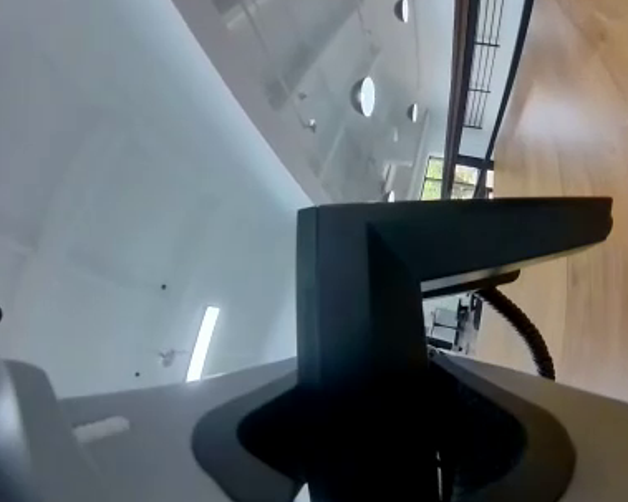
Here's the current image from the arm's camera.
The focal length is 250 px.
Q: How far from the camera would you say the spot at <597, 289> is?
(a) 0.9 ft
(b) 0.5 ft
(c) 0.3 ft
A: b
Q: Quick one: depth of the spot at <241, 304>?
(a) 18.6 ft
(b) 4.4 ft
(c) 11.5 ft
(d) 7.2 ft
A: c
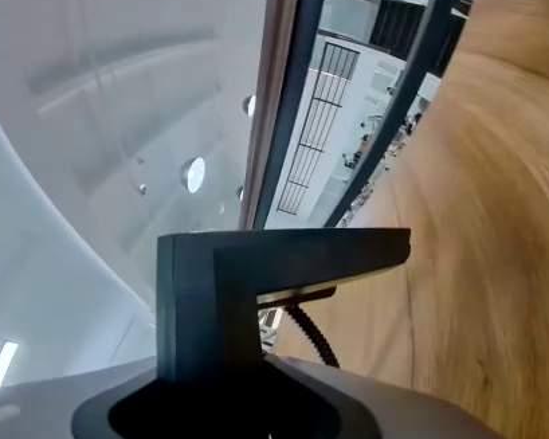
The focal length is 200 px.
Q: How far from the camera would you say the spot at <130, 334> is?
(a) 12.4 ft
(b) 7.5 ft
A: b
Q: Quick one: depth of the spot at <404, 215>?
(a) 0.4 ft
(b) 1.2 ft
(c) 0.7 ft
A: c
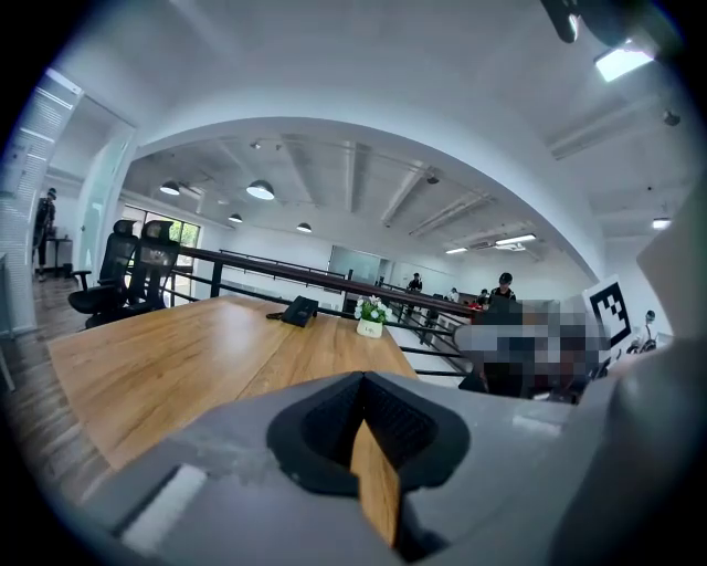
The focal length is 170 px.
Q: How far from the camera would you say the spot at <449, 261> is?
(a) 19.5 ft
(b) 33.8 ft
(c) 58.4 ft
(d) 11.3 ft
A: a
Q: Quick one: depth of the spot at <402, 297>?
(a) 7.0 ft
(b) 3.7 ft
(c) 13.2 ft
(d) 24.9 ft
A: b
